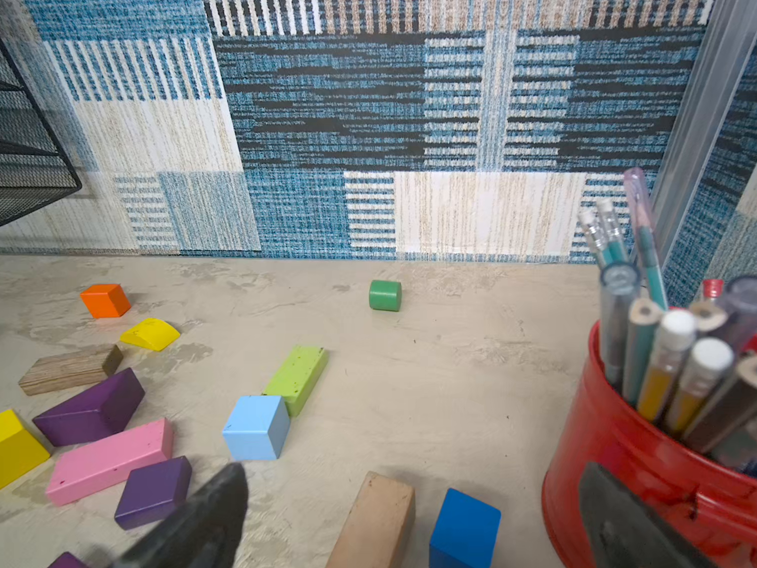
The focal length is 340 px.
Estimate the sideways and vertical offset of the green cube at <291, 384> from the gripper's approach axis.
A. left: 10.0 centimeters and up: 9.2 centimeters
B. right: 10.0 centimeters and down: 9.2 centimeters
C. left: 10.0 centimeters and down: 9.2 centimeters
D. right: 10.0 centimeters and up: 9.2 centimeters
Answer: C. left: 10.0 centimeters and down: 9.2 centimeters
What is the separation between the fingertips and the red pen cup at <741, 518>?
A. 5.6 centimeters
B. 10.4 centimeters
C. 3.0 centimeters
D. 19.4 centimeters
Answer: B. 10.4 centimeters
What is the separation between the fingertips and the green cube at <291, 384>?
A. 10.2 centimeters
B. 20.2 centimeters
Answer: B. 20.2 centimeters
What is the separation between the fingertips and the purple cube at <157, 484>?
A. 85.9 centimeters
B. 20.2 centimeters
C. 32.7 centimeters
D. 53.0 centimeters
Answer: B. 20.2 centimeters
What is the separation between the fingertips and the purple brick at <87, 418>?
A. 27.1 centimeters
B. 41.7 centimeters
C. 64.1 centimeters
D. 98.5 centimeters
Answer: A. 27.1 centimeters
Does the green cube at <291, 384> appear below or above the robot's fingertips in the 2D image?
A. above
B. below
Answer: A. above
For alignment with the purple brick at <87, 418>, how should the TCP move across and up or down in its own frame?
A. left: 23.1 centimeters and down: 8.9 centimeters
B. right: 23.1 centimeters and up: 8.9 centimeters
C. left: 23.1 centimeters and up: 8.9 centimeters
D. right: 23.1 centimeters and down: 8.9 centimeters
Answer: A. left: 23.1 centimeters and down: 8.9 centimeters
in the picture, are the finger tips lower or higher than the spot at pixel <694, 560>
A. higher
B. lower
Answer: A. higher
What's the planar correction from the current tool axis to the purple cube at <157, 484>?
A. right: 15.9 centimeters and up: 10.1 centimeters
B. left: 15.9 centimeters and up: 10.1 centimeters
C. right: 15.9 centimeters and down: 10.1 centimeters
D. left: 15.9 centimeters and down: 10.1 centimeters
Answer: D. left: 15.9 centimeters and down: 10.1 centimeters
